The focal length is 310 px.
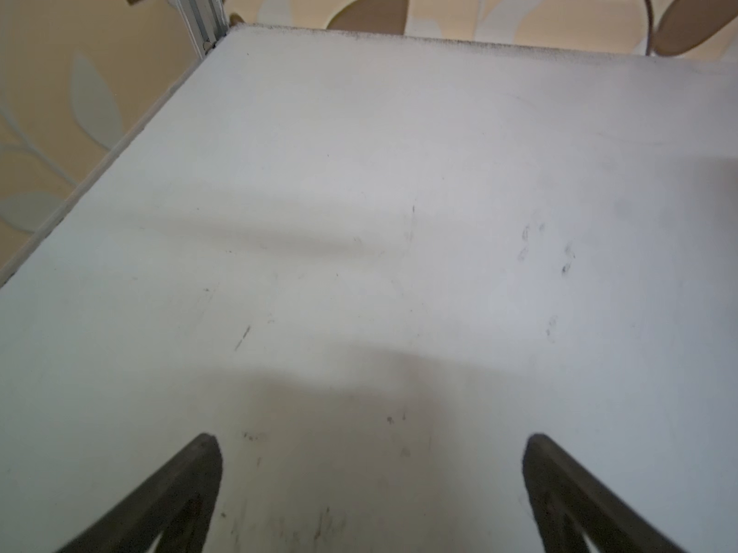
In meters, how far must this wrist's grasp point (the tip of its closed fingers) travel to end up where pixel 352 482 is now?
0.04

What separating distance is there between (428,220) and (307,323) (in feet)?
0.32

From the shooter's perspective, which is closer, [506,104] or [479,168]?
[479,168]

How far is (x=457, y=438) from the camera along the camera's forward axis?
0.13 meters

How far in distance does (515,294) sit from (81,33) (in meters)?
0.39

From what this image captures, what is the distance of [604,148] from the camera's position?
0.24 meters

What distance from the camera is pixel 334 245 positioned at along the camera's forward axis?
0.19m

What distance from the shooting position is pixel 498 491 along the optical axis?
0.12 metres

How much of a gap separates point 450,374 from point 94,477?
0.16m

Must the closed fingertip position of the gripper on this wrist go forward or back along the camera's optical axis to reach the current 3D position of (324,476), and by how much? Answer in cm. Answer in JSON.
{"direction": "forward", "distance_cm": 3.3}

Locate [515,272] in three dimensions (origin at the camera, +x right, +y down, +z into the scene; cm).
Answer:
(8.5, -0.2, 17.8)

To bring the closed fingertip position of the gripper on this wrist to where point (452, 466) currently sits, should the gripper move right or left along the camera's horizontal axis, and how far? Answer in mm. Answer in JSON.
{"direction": "right", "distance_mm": 34}

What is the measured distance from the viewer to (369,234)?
0.19 meters

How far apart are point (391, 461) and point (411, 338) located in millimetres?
53

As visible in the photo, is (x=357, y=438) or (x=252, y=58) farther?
(x=252, y=58)

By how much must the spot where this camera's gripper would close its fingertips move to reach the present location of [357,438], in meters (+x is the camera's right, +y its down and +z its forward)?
(-0.006, 0.015, 0.040)

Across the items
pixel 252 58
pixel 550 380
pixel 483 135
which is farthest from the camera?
pixel 252 58

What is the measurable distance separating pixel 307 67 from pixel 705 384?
36.1 centimetres

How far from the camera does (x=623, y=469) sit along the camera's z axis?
127 millimetres

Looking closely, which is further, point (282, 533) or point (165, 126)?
point (165, 126)

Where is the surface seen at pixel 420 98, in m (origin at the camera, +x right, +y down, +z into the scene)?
(0.046, -0.147, 0.273)

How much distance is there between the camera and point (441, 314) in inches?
6.46

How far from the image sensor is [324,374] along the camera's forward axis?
0.487 ft

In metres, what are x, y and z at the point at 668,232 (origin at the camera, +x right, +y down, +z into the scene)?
(0.190, -0.026, 0.192)

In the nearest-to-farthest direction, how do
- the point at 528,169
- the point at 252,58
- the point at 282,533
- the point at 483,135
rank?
the point at 282,533 < the point at 528,169 < the point at 483,135 < the point at 252,58

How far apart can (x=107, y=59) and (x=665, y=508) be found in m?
0.48

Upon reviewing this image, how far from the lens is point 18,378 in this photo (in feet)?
0.49
